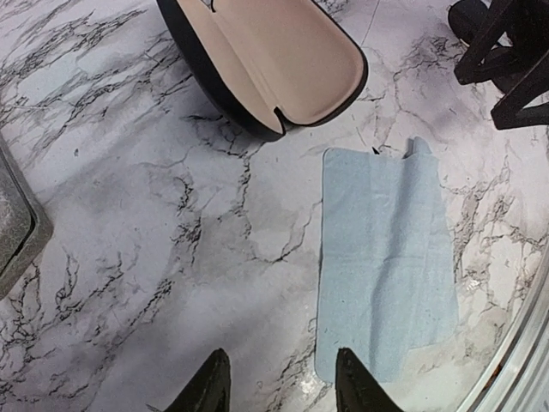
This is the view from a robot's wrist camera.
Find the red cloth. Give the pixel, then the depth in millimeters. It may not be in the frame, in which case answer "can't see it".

can't see it

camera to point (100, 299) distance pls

approximately 125 mm

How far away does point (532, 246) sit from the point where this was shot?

approximately 179 mm

